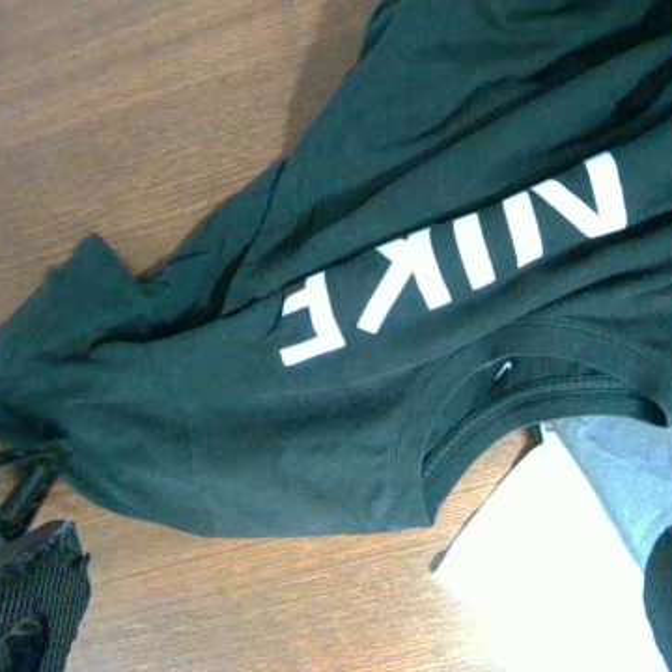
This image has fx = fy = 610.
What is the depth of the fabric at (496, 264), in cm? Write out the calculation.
Physical size ≈ 28.2 cm
Edges: (347, 78), (614, 412)
Apparent size = √((614 − 347)² + (412 − 78)²) = 428 px
Distance from the camera = focal length × physical size ÷ apparent size = 610 × 28.2 ÷ 428 = 40.2 cm
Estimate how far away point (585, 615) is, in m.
0.400
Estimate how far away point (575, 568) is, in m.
0.403
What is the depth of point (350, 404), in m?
0.410
